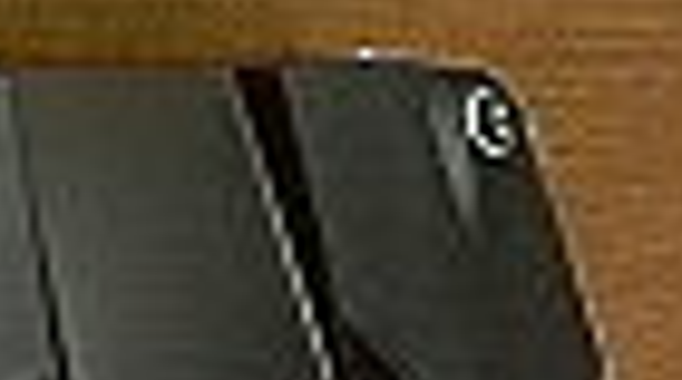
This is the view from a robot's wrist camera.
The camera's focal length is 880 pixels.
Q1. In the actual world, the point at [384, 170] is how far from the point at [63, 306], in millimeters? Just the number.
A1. 249

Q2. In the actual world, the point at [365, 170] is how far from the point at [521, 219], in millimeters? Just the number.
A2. 152

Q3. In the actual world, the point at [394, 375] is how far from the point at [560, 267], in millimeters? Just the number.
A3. 199

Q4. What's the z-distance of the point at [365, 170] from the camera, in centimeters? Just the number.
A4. 63.3

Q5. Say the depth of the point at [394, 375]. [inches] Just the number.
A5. 23.4

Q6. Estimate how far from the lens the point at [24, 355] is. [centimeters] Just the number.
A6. 46.2

